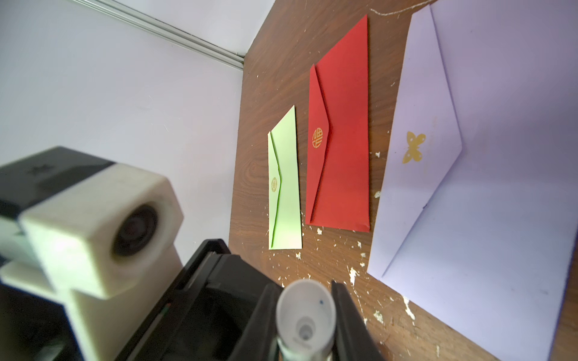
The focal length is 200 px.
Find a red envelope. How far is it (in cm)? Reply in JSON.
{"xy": [343, 140], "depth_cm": 26.6}
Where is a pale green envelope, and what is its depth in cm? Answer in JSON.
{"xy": [286, 193], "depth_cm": 38.2}
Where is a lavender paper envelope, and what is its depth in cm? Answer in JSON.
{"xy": [499, 219], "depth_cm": 12.9}
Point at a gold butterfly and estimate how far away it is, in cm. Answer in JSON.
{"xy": [413, 152], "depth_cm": 18.3}
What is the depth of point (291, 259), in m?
0.337
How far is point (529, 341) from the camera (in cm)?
11.2
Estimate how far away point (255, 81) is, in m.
0.628
